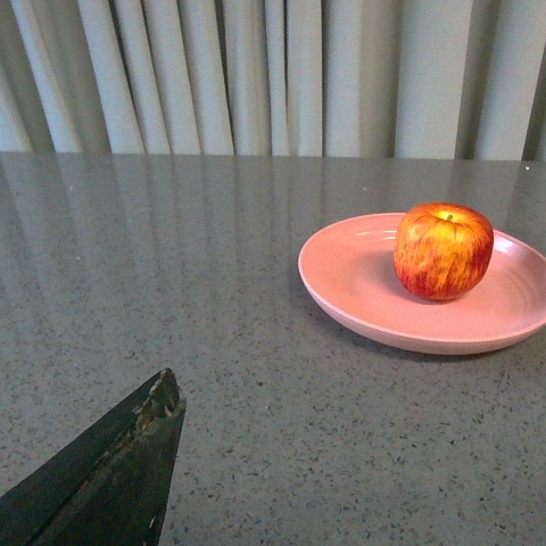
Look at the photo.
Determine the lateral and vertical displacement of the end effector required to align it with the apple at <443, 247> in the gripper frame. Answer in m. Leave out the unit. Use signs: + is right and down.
0.072, 0.062
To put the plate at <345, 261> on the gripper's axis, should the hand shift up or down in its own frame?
down
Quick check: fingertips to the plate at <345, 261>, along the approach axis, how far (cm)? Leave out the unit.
26.2
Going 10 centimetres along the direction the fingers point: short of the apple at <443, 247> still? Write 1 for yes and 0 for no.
1
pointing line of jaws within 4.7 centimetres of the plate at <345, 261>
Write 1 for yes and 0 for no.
0
